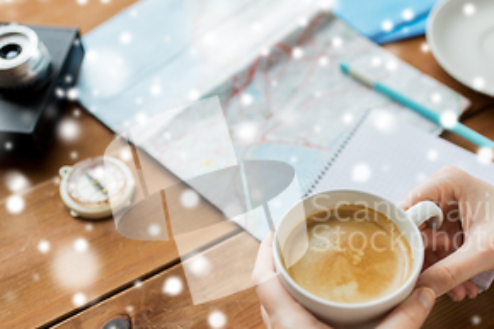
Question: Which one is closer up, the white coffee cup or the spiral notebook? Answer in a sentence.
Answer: Pretty sure it's the white coffee cup.

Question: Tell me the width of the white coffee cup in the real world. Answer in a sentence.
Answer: I'd say 8.4cm.

